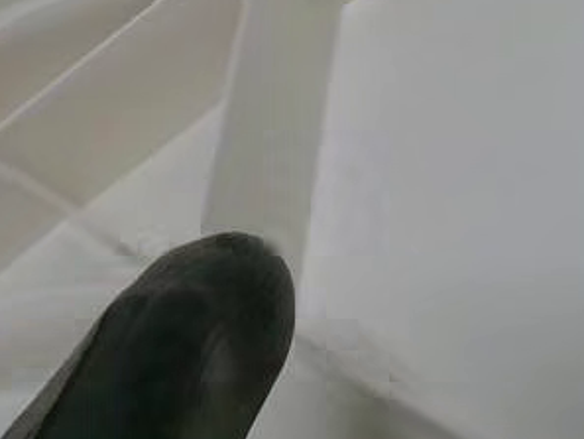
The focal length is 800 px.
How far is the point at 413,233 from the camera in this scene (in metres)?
0.155

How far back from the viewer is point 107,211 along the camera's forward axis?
0.190 meters

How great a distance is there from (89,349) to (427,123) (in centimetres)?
11.0

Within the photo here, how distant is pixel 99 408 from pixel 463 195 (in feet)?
0.325

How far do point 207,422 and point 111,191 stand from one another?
0.126m

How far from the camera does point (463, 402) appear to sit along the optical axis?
0.124 m

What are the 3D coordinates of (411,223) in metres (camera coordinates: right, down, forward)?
(0.024, 0.001, 0.156)

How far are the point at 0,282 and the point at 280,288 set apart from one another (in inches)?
4.52

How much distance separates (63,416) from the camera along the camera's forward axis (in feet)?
0.219

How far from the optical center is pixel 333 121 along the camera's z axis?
18.7 centimetres

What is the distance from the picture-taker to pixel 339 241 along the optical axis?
0.548ft

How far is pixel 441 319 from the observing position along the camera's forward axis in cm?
13.4

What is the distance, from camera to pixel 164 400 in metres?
0.069

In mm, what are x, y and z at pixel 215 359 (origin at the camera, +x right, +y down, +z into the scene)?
(-7, 13, 78)

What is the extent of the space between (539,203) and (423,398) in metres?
0.041

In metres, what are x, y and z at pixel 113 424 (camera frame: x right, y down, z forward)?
(-0.014, 0.016, 0.066)

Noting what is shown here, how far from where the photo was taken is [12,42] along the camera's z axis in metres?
0.241
